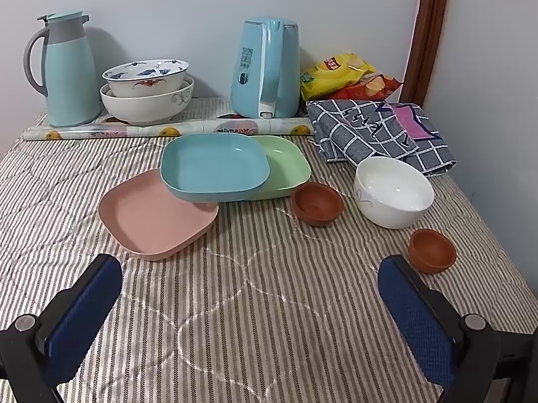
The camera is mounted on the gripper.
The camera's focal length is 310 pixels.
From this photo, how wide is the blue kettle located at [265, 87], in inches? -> Around 5.1 inches, I'd say.
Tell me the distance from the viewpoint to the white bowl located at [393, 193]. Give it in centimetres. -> About 43.1 centimetres.
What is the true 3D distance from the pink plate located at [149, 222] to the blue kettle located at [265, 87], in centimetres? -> The distance is about 30.2 centimetres.
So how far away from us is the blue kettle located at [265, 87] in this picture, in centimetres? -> About 52.5 centimetres from the camera.
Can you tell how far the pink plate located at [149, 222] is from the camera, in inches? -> The depth is 15.0 inches.
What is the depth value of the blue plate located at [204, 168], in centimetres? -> The camera is 43.4 centimetres from the blue plate located at [204, 168].
